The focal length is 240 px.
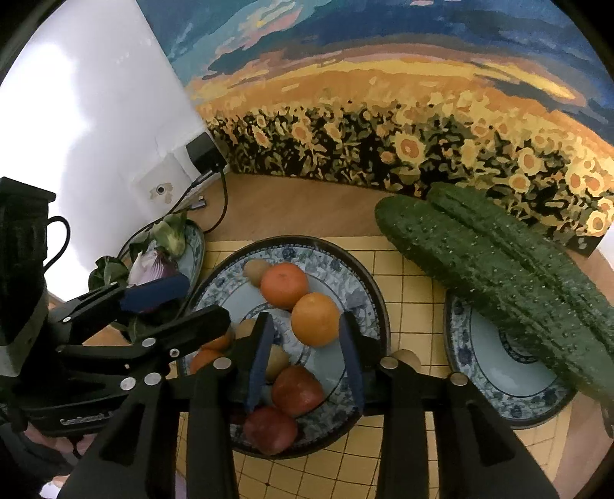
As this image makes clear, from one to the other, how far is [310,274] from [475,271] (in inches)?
4.90

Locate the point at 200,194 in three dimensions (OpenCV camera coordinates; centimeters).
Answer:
(-17.5, -10.2, 34.9)

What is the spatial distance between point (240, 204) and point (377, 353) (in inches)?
10.51

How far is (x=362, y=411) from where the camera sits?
0.06 meters

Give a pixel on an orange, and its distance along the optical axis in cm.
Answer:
(316, 319), 14.0 cm

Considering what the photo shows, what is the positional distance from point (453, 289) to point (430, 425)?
0.296 feet

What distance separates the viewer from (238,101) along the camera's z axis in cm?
21.9

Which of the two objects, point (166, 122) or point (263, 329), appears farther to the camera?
point (166, 122)

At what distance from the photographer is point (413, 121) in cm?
14.8

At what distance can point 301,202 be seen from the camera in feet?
0.86

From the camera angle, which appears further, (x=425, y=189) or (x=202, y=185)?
(x=202, y=185)

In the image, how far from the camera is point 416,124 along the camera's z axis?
0.15 m

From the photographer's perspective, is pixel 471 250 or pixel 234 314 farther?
pixel 234 314

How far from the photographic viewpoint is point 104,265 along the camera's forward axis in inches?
7.84

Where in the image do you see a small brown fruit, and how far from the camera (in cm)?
(407,355), 11.9 cm

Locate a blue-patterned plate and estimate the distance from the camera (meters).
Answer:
(357, 276), 0.166 meters

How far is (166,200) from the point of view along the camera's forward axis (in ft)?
1.09

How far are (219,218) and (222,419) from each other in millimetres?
281

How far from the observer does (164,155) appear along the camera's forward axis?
0.953 ft

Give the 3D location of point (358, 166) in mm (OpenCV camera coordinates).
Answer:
(50, -92, 221)
